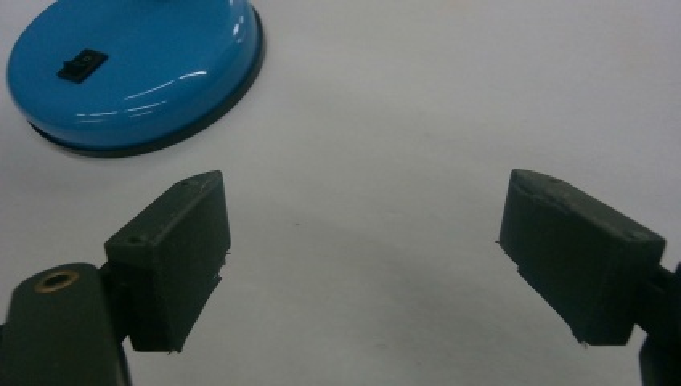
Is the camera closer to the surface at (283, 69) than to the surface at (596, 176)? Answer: Nope.
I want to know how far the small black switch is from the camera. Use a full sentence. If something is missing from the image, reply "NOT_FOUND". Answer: The camera depth at the small black switch is 179 mm.
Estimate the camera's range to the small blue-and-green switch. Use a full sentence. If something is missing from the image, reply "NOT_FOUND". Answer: NOT_FOUND
